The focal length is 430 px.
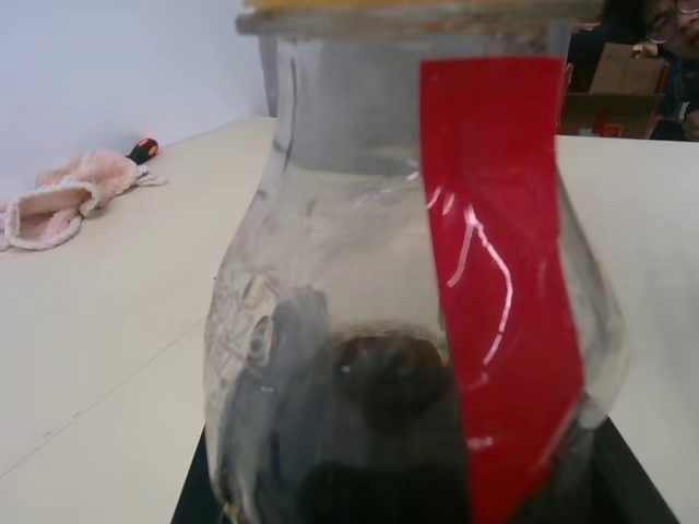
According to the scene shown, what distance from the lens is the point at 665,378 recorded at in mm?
224

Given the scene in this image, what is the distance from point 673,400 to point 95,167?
0.577 meters

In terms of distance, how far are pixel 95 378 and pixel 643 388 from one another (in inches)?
11.96

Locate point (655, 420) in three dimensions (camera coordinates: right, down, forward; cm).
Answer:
(14.5, 7.3, 20.3)

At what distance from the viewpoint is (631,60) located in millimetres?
1367

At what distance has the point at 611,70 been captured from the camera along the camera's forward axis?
1397 mm

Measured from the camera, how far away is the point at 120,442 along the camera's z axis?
0.215 m

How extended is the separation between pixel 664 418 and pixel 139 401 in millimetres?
268

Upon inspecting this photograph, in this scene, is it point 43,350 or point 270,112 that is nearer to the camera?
point 43,350

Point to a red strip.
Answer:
(497, 273)

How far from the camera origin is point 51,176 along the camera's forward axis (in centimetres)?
51.2

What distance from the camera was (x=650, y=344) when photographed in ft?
0.804

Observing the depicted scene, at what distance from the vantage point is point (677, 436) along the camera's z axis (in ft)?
0.641

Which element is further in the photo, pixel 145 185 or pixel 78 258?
pixel 145 185

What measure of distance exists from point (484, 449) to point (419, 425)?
10 mm

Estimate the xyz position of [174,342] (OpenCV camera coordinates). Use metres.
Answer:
(-0.113, 0.048, 0.279)

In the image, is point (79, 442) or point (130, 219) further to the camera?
point (130, 219)

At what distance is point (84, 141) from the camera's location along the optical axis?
0.560m
